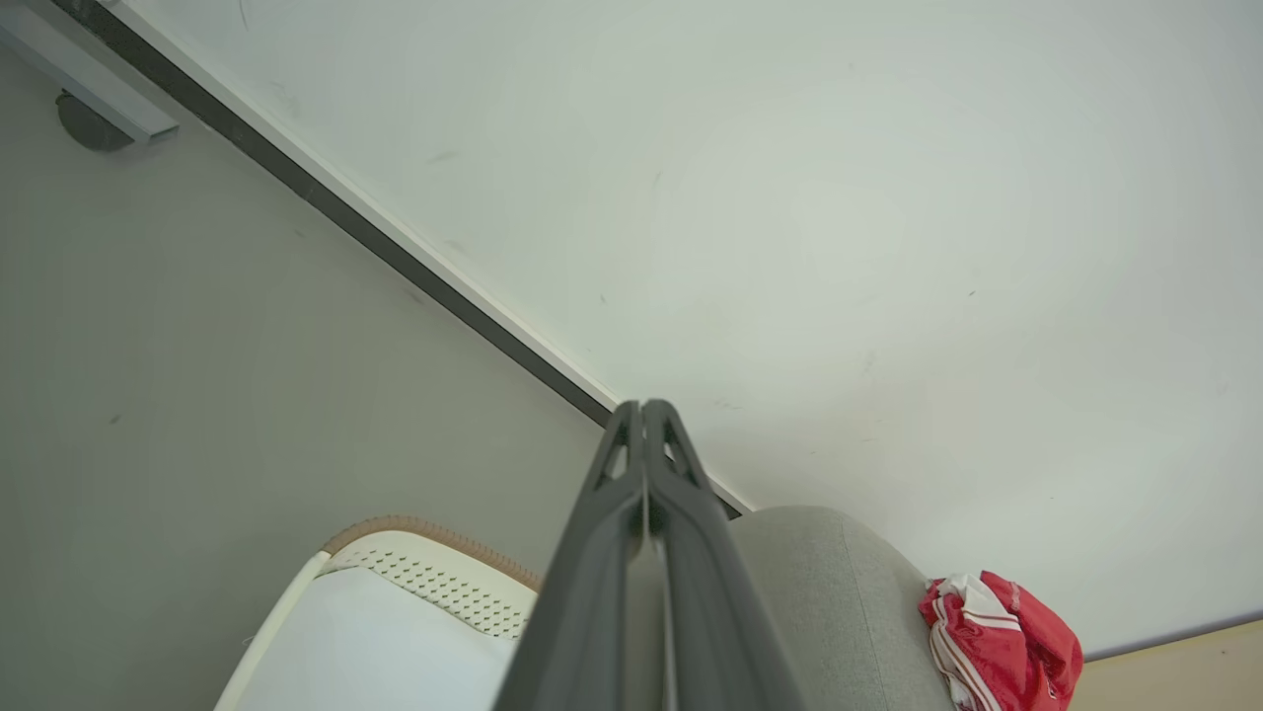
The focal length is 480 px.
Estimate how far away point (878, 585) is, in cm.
56.9
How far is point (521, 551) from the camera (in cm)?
63.7
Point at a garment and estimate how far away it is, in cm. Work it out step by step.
Pixel: (1006, 650)
Endpoints: (929, 641), (1077, 641)
Apparent size = 1077 - 929 = 148 px
Physical size ≈ 16.6 cm
Depth = focal length · physical size / apparent size = 480 · 16.6 / 148 = 53.8 cm
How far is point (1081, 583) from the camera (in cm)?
108.7
